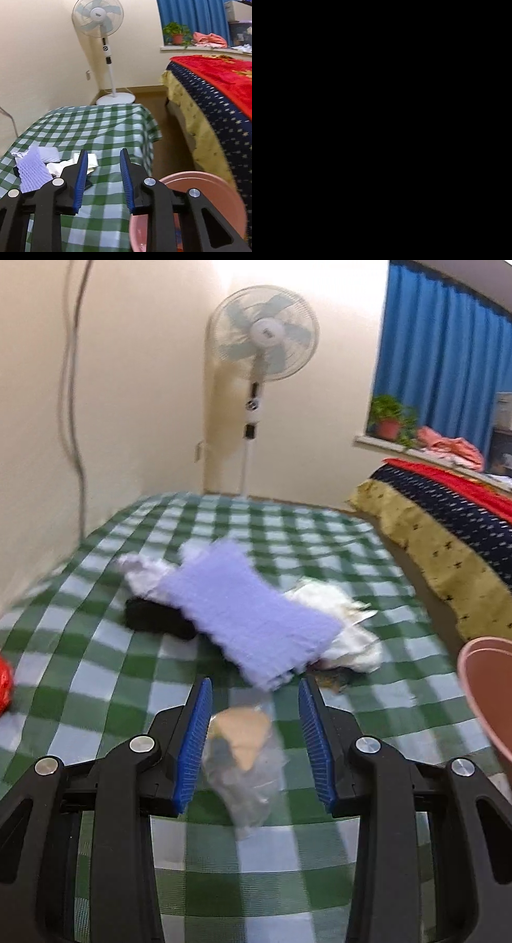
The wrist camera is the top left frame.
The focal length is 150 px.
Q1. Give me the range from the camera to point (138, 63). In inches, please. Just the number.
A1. 58

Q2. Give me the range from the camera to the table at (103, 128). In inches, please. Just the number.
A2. 20

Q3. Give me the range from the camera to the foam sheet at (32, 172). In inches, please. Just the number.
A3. 11

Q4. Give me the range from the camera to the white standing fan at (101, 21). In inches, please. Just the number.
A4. 40

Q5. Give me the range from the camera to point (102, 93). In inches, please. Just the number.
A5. 65

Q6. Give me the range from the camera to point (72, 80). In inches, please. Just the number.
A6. 40

